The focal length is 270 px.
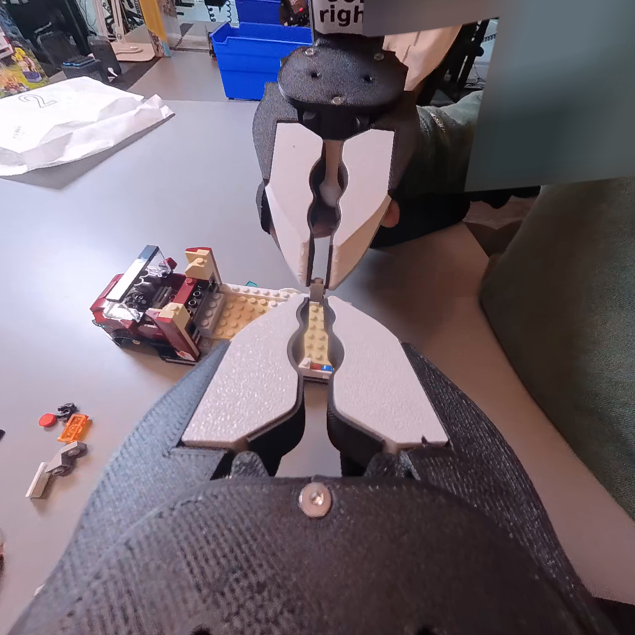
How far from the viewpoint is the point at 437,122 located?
0.860 ft

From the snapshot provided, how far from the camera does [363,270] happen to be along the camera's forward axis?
0.878ft

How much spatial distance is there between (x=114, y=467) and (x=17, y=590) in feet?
0.498

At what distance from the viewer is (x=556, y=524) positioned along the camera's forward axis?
0.505ft

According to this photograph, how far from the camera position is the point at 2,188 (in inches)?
12.17

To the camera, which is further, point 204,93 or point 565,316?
point 204,93

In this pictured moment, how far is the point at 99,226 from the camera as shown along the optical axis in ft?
0.924

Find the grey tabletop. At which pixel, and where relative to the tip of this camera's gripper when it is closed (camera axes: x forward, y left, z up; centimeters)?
(172, 213), offset (15.9, 16.5, 11.0)

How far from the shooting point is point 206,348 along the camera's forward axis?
190mm

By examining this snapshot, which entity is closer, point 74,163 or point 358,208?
point 358,208

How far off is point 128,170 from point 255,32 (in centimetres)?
60.8

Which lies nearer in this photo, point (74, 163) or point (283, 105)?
point (283, 105)

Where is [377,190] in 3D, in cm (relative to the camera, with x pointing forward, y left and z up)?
(13.5, -3.0, 6.4)

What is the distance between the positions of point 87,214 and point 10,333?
15.4 cm

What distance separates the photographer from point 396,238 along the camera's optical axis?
11.49 inches

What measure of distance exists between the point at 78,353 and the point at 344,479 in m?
0.232

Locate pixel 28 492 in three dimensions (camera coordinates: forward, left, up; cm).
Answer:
(14.1, 15.3, -9.2)

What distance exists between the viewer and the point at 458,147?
273 mm
